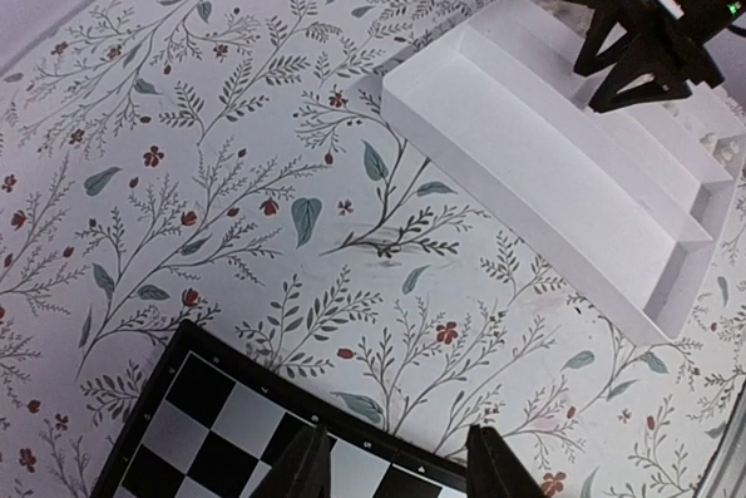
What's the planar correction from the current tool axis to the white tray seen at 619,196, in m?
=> The gripper should go 0.174 m right and 0.021 m down.
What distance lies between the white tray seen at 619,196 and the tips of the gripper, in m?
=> I estimate 0.285 m.
